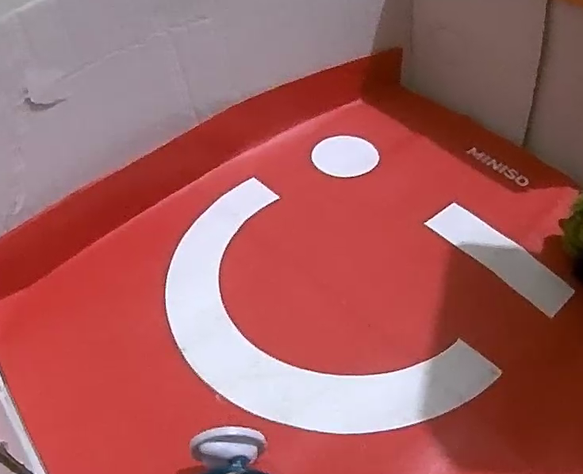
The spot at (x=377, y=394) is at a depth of 142 mm.
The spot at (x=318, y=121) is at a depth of 255 mm.
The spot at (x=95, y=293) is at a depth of 181 mm.
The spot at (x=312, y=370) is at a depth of 151 mm.
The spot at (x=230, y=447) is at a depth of 114 mm.
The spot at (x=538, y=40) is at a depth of 203 mm.
